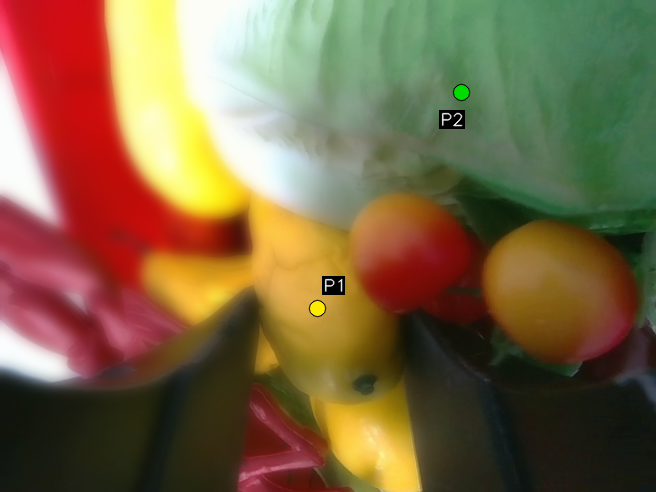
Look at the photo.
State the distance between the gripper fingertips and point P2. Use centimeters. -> 9.8 cm
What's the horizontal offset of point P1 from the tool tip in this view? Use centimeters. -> left: 0.3 cm
